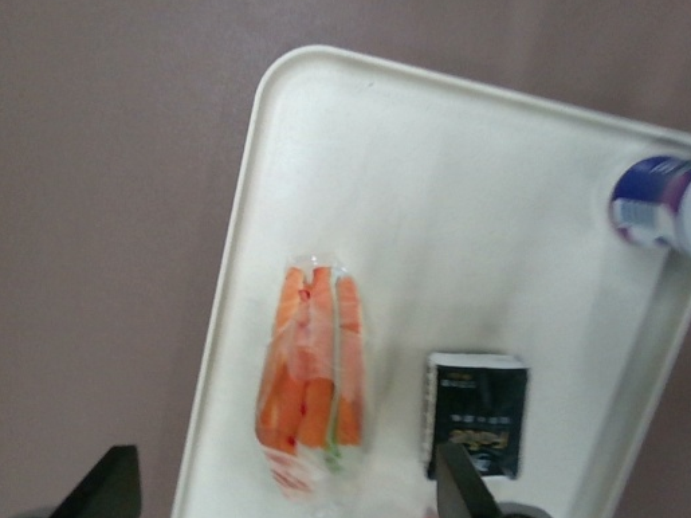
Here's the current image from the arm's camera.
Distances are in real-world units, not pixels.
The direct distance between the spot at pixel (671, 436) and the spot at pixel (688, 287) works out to 3.8 inches.
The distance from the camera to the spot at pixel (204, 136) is 11.4 inches.
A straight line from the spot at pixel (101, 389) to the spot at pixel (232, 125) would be 7.2 inches long.
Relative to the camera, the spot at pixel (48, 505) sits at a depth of 12.9 inches.
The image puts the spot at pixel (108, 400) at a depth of 12.4 inches.
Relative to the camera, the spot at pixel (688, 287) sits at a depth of 11.9 inches.
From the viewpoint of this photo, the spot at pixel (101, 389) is 12.4 inches away.
